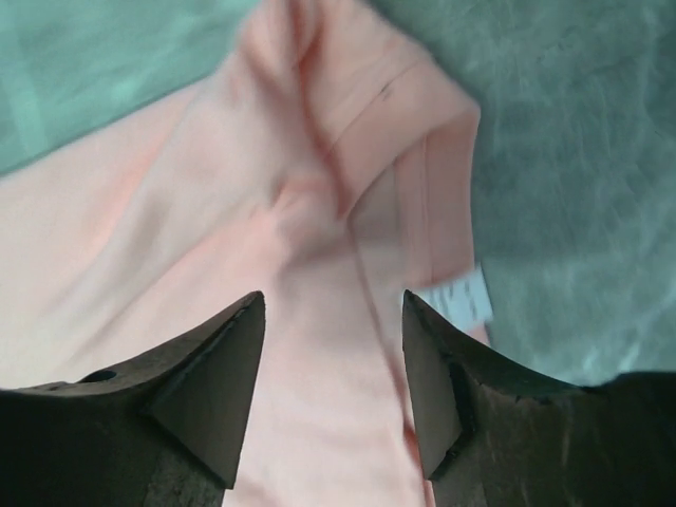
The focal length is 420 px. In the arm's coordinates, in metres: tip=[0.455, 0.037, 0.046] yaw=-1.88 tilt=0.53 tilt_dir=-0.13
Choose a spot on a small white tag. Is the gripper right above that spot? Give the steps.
Small white tag: at (461, 301)
Spot straight below the gripper: (340, 275)
Error right in the image ≈ 0.050 m
Error up in the image ≈ -0.010 m
Image right, in the arm's axes = (cos(yaw), sin(yaw)) = (cos(-1.88), sin(-1.88)) = (-0.304, -0.953)
Image up, in the arm's axes = (-sin(yaw), cos(yaw)) = (0.953, -0.304)
Move = error right * image right + error up * image up = 0.050 * (-0.304, -0.953) + (-0.010) * (0.953, -0.304) = (-0.025, -0.045) m
New position = tip + move = (0.455, 0.037) + (-0.025, -0.045) = (0.430, -0.008) m
Length of the move = sqrt((-0.025)^2 + (-0.045)^2) = 0.051 m
Lined up (within 0.02 m)? 0.051 >= 0.02, so no
